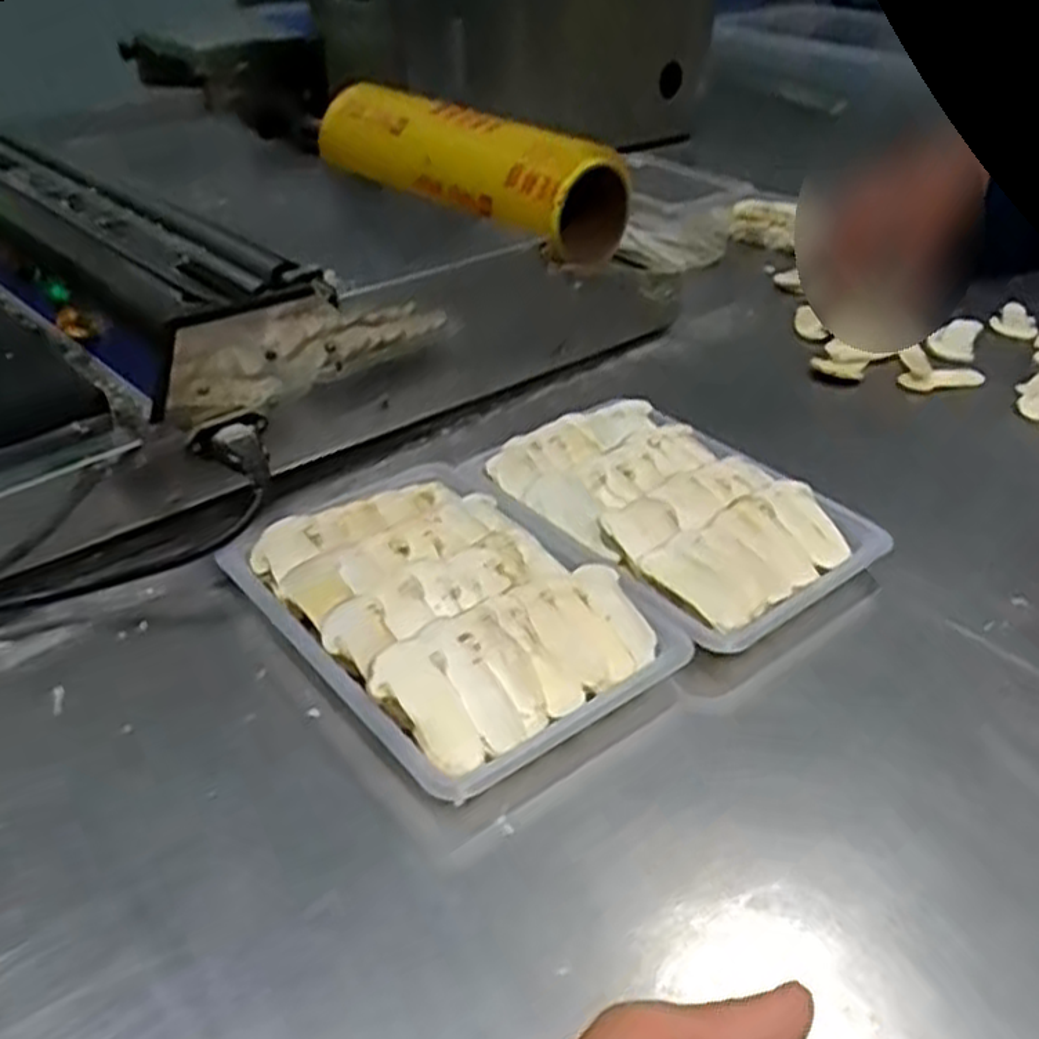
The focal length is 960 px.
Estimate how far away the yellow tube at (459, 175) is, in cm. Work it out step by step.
Endpoints: (332, 98), (627, 223)
Physical size ~ 28.0 cm
Apparent size = sqrt((627 - 332)**2 + (223 - 98)**2) = 320 px
Depth = focal length * physical size / apparent size = 960 * 28.0 / 320 = 84.0 cm
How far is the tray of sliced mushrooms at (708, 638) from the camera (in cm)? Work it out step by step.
Endpoints: (456, 465), (892, 550)
Physical size ~ 25.1 cm
Apparent size = sqrt((892 - 456)**2 + (550 - 465)**2) = 444 px
Depth = focal length * physical size / apparent size = 960 * 25.1 / 444 = 54.3 cm
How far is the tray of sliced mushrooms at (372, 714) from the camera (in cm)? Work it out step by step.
Endpoints: (217, 552), (692, 656)
Physical size ~ 23.9 cm
Apparent size = sqrt((692 - 217)**2 + (656 - 552)**2) = 486 px
Depth = focal length * physical size / apparent size = 960 * 23.9 / 486 = 47.2 cm
